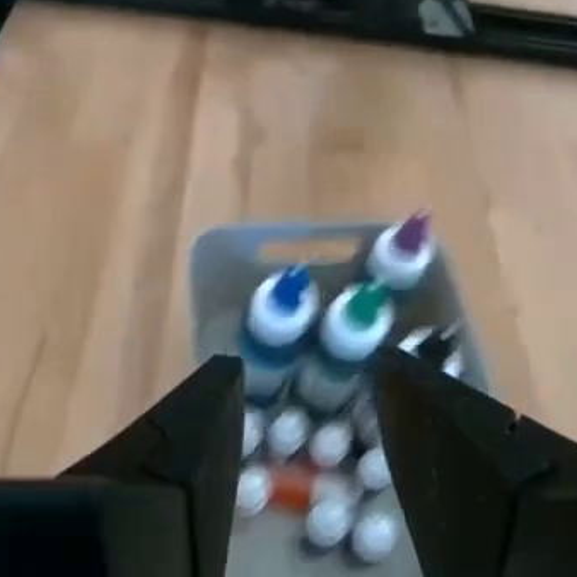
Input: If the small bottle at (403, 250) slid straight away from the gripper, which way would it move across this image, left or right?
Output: Right
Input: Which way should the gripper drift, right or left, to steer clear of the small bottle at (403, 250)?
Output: Left
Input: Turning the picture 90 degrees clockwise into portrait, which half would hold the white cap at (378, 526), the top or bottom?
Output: Bottom
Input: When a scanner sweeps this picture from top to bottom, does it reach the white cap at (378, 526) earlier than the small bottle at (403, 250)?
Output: No
